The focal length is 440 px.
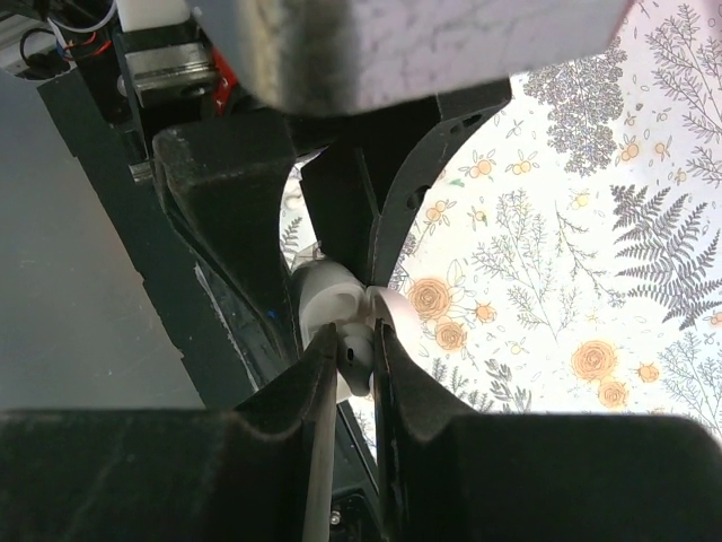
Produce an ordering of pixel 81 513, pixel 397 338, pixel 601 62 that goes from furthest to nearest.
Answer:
pixel 601 62 > pixel 397 338 > pixel 81 513

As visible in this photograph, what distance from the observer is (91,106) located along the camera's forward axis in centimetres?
38.3

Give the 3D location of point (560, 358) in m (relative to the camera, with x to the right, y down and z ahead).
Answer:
(0.191, 0.079, 0.423)

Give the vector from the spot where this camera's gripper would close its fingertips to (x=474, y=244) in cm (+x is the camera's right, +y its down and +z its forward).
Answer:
(10.4, -4.8, 25.5)

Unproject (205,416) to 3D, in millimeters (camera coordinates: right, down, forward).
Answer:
(-12, 11, 35)

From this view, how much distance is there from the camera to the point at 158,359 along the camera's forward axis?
0.424m

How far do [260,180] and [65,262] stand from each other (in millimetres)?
415

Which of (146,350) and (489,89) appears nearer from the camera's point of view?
(489,89)

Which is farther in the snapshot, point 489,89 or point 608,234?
point 608,234

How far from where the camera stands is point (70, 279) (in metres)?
0.410

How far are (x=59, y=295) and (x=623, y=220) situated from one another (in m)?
0.528

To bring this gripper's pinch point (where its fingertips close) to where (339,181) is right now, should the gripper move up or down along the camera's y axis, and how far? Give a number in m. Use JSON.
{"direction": "up", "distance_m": 0.050}

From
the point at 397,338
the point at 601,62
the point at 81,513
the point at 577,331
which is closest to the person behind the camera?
the point at 81,513

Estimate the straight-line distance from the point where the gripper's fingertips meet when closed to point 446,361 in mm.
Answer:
294

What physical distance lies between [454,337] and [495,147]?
0.176m

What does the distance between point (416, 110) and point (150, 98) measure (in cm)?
5.3

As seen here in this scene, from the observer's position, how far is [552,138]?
388 millimetres

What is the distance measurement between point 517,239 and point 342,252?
0.288 metres

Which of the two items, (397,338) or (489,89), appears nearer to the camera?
(489,89)

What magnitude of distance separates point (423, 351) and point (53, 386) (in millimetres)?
362

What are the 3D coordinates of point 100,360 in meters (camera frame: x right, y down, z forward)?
(-0.252, 0.082, 0.425)

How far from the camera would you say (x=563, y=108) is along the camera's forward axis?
0.384 meters

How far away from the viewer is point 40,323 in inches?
16.43

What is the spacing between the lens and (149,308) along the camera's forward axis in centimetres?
41.5

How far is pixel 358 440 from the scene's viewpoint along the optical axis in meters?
0.439

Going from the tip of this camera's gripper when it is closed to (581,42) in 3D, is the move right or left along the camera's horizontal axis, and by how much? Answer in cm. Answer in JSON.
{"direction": "right", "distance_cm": 2.6}

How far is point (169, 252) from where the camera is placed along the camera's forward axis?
0.406 m
